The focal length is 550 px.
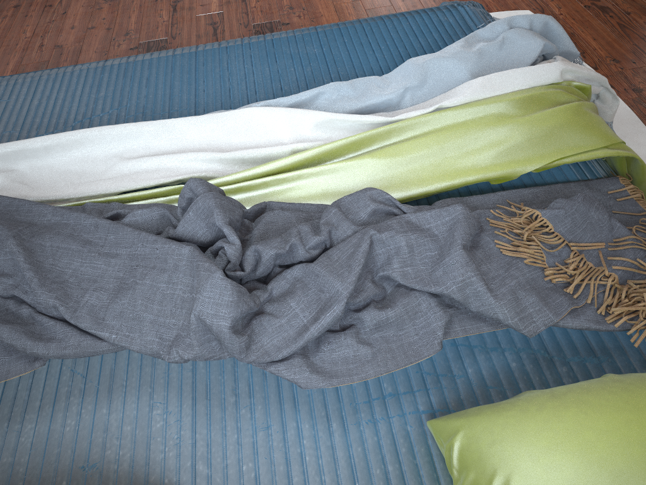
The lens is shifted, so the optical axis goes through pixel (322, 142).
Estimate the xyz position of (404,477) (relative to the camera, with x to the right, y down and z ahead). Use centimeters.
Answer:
(13, 55, 90)

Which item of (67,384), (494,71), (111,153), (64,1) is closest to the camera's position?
(67,384)

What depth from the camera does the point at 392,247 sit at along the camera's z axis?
1072mm

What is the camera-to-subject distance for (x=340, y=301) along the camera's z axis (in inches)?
38.0

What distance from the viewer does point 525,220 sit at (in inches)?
45.3

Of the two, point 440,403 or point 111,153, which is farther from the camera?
point 111,153

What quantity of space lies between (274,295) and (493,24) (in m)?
1.11

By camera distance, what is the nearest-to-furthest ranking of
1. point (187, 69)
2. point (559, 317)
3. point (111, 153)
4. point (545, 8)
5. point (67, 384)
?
point (559, 317)
point (67, 384)
point (111, 153)
point (187, 69)
point (545, 8)

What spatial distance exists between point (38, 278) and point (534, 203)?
41.6 inches

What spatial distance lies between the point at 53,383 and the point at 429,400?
716 mm

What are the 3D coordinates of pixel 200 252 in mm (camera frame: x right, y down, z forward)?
(-226, 204, 1018)

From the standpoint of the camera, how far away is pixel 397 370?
1.02m

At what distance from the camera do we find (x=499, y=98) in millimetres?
1426

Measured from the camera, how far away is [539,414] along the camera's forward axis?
810mm

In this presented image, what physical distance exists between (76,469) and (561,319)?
0.89 m

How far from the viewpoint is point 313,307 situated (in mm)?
994

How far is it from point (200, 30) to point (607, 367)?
2152mm

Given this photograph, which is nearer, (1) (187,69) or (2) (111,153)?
(2) (111,153)

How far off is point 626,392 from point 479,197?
0.50 meters

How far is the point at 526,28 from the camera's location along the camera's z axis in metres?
1.67

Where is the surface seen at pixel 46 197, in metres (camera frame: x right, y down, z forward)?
(-0.67, 0.13, 1.34)

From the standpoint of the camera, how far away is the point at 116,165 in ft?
4.71

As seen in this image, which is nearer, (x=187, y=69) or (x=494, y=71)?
(x=494, y=71)
